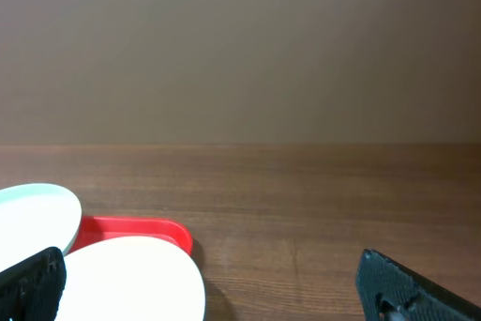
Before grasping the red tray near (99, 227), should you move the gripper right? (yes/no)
No
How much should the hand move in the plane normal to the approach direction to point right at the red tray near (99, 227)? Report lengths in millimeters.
Left: 145 mm, then down: 180 mm
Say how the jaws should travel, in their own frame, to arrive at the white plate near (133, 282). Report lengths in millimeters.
Left: 79 mm, then down: 175 mm, then forward: 150 mm
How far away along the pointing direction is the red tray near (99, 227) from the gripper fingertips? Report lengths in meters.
0.241 m
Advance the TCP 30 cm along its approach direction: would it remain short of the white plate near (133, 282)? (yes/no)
No
